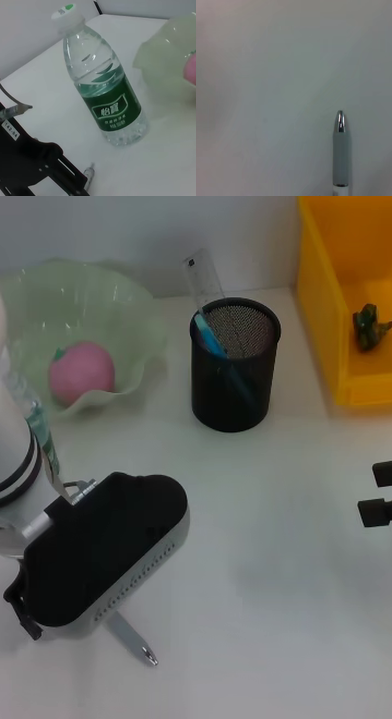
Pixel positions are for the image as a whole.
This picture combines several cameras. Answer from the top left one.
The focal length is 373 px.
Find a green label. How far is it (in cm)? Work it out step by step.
Pixel: (107, 96)
Edges: (94, 117), (135, 96)
Size in pixels = sqrt((135 - 94)**2 + (117 - 96)**2) = 46 px
Real size ~ 5.4 cm
Depth = focal length * real size / size in pixels = 373 * 5.4 / 46 = 43.8 cm
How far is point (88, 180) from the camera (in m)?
0.43
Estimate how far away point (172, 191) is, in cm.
37.2
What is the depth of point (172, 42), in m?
0.56
